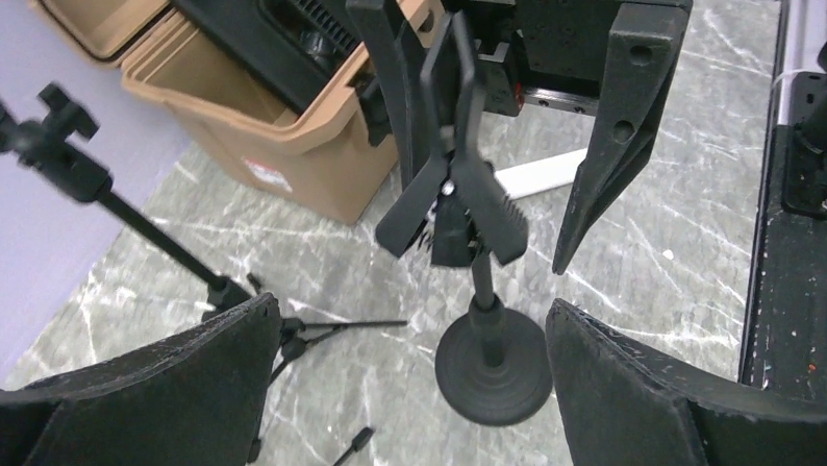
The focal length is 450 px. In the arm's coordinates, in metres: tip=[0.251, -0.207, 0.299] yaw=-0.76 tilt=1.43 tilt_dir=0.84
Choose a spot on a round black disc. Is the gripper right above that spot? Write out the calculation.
Round black disc: pixel (495, 395)
Where the gripper would land: (482, 440)
Gap right in the image ≈ 0.013 m
Gap up in the image ≈ 0.034 m
Image right, in the arm's axes = (cos(yaw), sin(yaw)) = (cos(-0.76), sin(-0.76)) = (0.725, -0.689)
Image up, in the arm's axes = (-sin(yaw), cos(yaw)) = (0.689, 0.725)
Move = gap right · image right + gap up · image up = 0.013 · (0.725, -0.689) + 0.034 · (0.689, 0.725) = (0.033, 0.016) m
Target = tip + move = (0.251, -0.207) + (0.033, 0.016) = (0.284, -0.191) m
Length of the move = √(0.033² + 0.016²) = 0.037 m
Lined up (within 0.02 m)? 0.037 ≥ 0.02, so no
